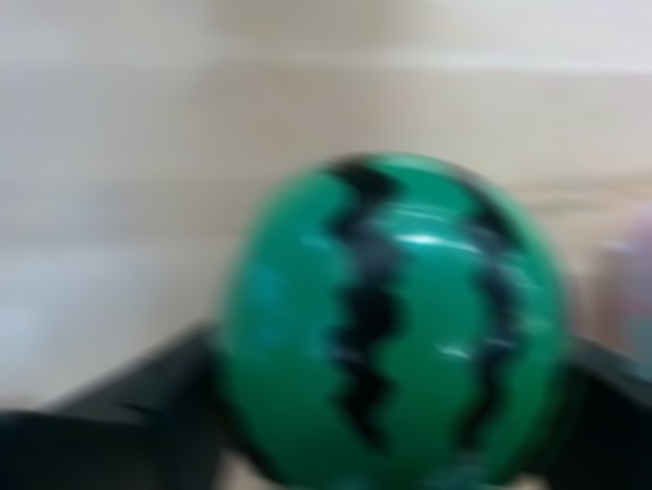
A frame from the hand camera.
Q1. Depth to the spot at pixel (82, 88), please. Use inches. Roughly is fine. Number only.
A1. 7

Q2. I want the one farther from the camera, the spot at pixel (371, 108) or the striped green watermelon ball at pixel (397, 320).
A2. spot at pixel (371, 108)

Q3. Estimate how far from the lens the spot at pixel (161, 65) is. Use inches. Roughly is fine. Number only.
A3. 7

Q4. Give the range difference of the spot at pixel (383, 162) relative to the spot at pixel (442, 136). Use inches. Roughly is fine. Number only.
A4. -4

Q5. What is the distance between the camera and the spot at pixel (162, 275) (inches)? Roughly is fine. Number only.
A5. 7

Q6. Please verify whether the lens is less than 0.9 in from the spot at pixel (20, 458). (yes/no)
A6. no

